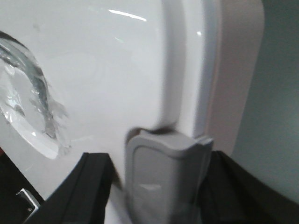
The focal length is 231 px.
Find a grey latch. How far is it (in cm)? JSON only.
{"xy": [163, 180], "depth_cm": 8.7}
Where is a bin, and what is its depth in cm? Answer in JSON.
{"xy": [102, 70], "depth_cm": 9.4}
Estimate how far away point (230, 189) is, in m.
0.085
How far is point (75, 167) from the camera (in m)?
0.096
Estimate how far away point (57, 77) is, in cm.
11.5
